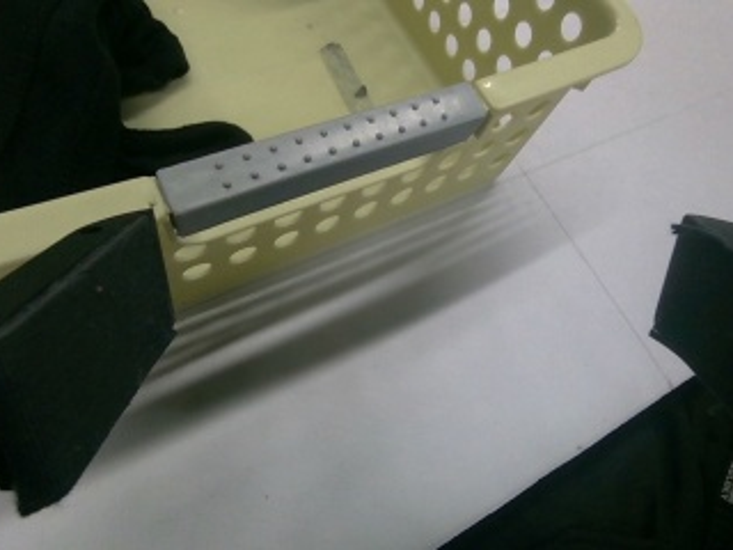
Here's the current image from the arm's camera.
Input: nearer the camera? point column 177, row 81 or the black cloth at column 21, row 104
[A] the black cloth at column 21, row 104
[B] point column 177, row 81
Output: [A]
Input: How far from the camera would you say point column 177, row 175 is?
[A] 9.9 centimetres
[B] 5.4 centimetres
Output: [A]
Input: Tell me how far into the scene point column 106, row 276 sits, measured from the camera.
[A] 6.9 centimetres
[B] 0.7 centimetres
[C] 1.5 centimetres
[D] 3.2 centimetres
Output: [A]
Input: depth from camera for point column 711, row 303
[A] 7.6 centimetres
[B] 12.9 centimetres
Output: [A]
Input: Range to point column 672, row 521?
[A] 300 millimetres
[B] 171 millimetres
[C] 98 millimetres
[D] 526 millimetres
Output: [B]
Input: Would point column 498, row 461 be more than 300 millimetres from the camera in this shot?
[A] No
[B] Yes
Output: [A]
